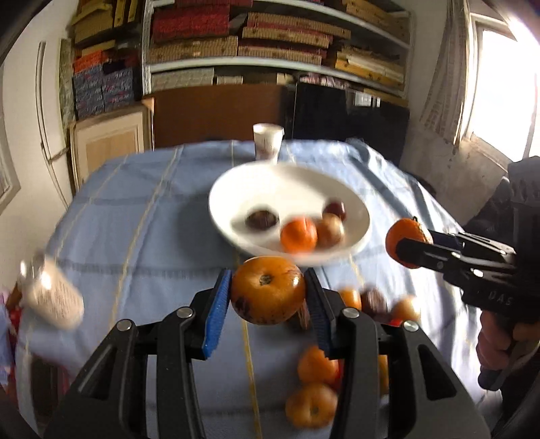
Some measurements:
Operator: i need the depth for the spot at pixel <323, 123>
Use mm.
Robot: The camera is 1186 mm from the spot at pixel <323, 123>.
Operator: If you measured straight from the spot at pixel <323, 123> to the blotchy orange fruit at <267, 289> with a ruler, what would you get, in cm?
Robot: Close to 132.0 cm.
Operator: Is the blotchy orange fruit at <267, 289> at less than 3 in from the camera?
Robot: no
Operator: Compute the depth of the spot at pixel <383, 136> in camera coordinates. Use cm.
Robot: I'd estimate 129.9 cm.
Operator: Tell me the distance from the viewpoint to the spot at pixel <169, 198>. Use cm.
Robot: Somewhere near 35.7 cm.
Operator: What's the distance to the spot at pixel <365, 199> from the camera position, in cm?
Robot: The camera is 41.1 cm from the spot at pixel <365, 199>.
